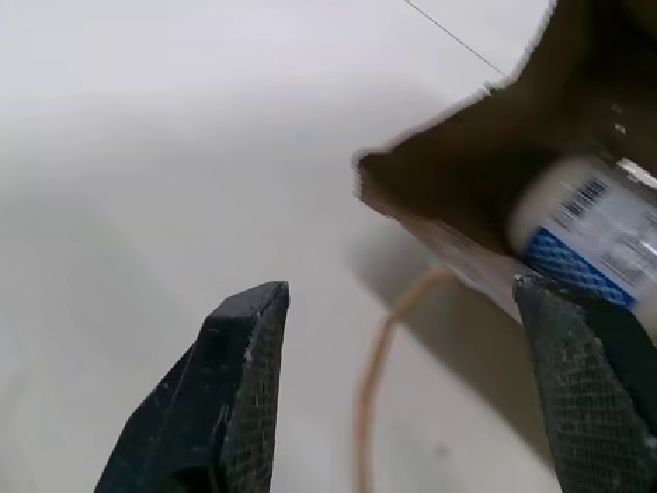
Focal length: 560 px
From where the camera stands, is the spot at column 216, row 424 or the spot at column 614, row 195 closer?
1. the spot at column 216, row 424
2. the spot at column 614, row 195
1.
Along the camera's viewing axis, how much farther is the spot at column 576, row 280 than the spot at column 532, row 332?
1. 0.344m
2. 0.195m
3. 0.606m
4. 0.111m
4.
What is the depth value of the spot at column 427, row 17?
1. 0.418m
2. 0.588m
1.
Taking depth into account, what's the distance between the spot at column 216, row 424 and the spot at column 532, row 332?
1. 0.030m
2. 0.056m
2.
How far off is the spot at column 636, row 489 from whoever took this picture?
1. 0.013m
2. 0.059m
3. 0.028m
4. 0.006m
2.
What's the distance from my viewpoint to the spot at column 10, row 406?
1. 0.019m
2. 0.040m
3. 0.086m
4. 0.185m
4.
I need the actual distance from the spot at column 10, row 406 to the spot at column 576, row 280, not the on-screen one.
1. 0.660m
2. 0.203m
3. 0.301m
4. 0.446m
2.
